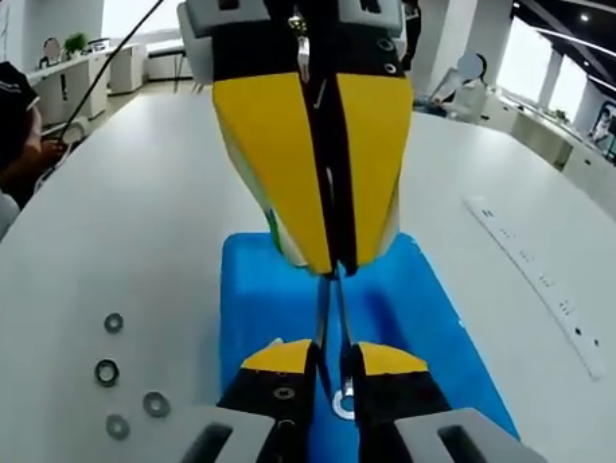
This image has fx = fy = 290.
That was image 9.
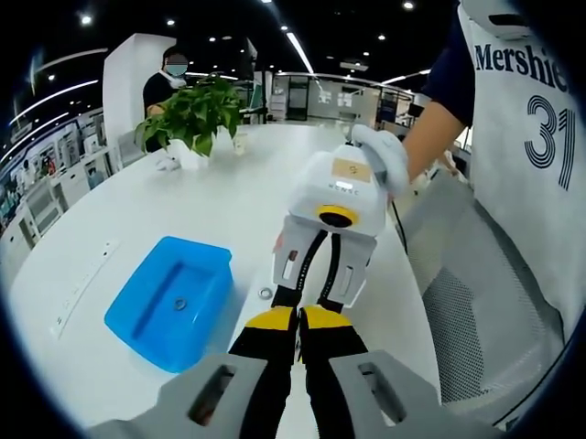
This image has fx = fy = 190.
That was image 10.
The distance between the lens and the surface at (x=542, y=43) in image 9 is 296.9 centimetres.
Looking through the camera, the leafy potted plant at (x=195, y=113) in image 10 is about 43.6 centimetres away.
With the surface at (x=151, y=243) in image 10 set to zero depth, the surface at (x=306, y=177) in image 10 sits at -18.2 centimetres.
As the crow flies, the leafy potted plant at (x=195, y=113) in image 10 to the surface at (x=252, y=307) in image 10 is 52.2 centimetres.
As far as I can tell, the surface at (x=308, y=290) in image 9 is 19.6 centimetres from the camera.
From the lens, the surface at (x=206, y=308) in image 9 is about 18.2 centimetres away.
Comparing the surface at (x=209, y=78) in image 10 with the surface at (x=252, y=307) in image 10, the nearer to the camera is the surface at (x=252, y=307) in image 10.
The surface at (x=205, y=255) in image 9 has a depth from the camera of 22.0 centimetres.
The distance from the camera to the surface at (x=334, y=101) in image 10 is 537.3 centimetres.
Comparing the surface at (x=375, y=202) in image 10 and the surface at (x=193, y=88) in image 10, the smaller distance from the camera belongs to the surface at (x=375, y=202) in image 10.
